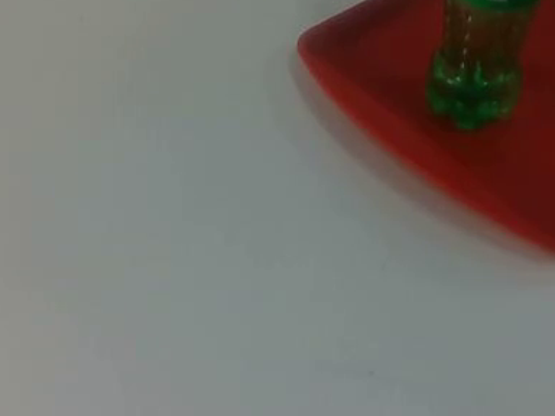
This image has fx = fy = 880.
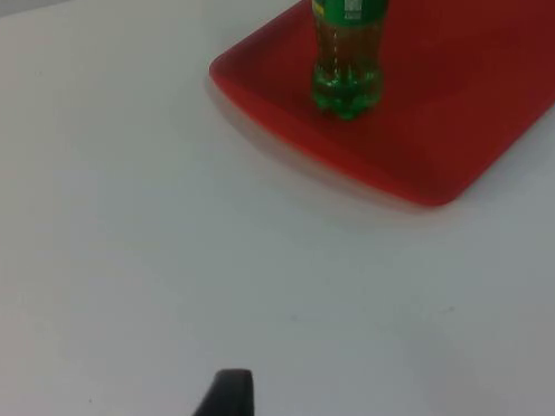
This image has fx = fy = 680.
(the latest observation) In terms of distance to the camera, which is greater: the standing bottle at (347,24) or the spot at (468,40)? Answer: The spot at (468,40).
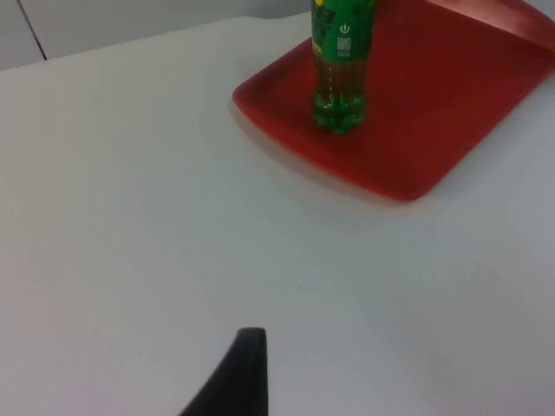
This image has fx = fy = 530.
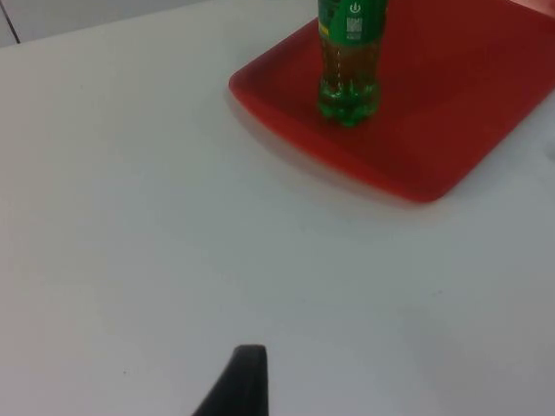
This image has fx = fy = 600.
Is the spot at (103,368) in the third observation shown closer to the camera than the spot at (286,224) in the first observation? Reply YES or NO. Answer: YES.
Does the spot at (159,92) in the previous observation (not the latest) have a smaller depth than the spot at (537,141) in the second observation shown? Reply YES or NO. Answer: NO.
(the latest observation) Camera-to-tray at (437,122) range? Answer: 57.6 cm.
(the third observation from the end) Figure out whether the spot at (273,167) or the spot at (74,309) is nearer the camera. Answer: The spot at (74,309).
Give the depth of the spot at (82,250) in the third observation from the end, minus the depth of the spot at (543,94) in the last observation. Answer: -8.3 cm.
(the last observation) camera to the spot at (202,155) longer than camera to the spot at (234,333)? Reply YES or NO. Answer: YES.
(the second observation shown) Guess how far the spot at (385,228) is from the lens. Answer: 50.5 cm.
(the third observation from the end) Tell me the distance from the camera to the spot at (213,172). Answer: 55.2 cm.
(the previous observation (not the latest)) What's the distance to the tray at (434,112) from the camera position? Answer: 59.2 cm.
